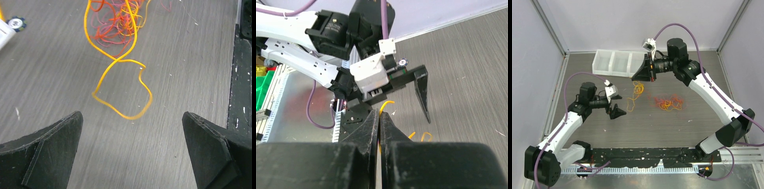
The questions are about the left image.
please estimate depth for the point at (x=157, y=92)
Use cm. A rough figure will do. Around 33 centimetres
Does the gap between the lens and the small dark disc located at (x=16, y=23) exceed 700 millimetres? No
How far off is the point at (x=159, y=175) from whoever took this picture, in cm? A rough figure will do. Around 28 centimetres
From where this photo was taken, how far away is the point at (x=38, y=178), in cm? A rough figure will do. Around 8 centimetres
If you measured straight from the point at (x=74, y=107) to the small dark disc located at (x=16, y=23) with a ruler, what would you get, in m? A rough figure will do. Around 0.23 metres
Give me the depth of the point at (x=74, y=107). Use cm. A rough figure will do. Around 32 centimetres
